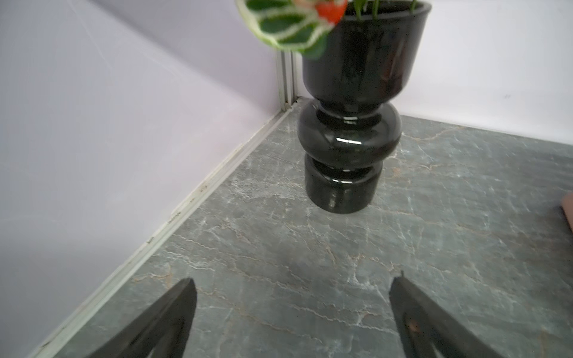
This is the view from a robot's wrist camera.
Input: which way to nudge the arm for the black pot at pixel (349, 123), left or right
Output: Hmm, right.
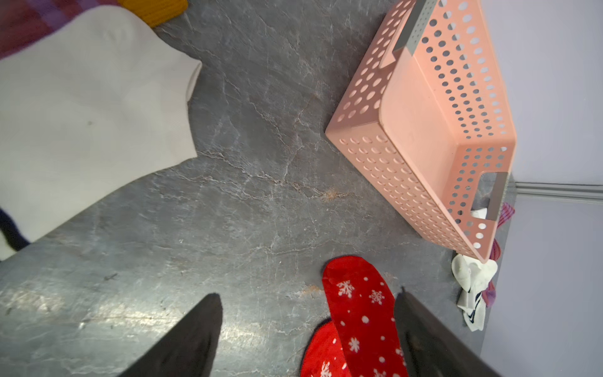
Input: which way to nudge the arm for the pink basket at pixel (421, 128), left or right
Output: Hmm, right.
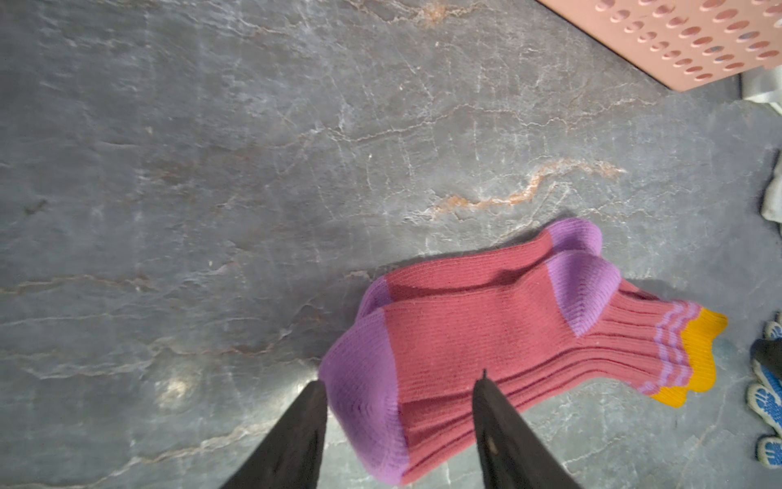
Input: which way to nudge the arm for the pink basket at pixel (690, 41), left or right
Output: Hmm, right.
